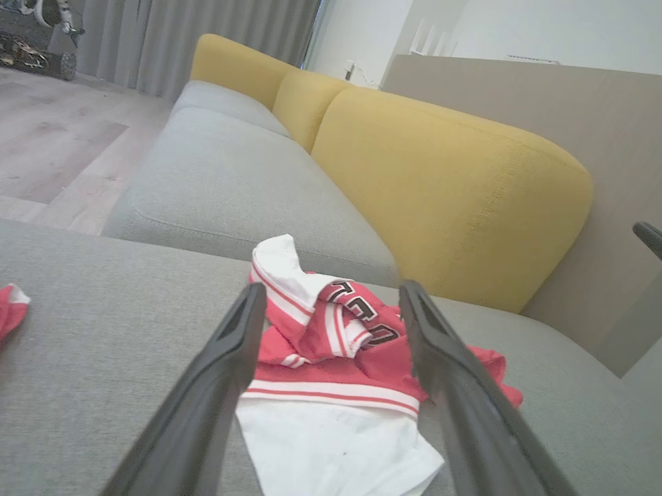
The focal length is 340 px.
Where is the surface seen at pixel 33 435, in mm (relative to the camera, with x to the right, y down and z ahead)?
(-164, 103, 173)

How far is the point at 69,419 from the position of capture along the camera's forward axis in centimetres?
18.7

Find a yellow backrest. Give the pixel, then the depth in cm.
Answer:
(454,178), 70.9 cm

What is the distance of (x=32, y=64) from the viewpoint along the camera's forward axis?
230.4cm

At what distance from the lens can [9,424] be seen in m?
0.173

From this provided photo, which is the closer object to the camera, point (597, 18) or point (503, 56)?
point (597, 18)

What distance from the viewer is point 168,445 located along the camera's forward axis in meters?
0.058

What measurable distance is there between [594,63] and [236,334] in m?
1.442

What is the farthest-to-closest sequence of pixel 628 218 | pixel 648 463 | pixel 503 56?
1. pixel 503 56
2. pixel 628 218
3. pixel 648 463

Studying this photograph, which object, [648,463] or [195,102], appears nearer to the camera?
[648,463]

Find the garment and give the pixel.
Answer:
[330, 419]

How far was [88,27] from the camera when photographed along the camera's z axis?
108.92 inches

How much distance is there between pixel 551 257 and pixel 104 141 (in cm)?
193.4

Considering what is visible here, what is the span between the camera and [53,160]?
128.8cm

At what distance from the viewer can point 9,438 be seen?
0.548 feet

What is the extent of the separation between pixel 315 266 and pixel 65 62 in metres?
3.002

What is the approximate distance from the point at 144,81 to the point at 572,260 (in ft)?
11.745

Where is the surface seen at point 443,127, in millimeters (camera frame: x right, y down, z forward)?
(268, -286, 810)

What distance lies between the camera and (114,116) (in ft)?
6.899
